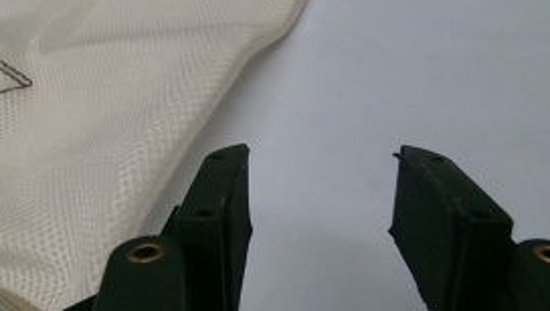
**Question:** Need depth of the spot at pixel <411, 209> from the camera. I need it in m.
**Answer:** 0.095 m.

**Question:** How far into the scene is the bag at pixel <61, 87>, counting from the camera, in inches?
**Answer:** 11.6 in.

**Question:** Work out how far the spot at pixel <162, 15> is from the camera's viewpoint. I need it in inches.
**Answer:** 13.3 in.

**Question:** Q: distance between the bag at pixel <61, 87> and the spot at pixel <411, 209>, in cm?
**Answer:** 27.0 cm.

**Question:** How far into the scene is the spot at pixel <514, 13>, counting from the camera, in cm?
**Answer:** 27.4 cm.

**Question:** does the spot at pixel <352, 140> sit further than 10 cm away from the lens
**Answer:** Yes.

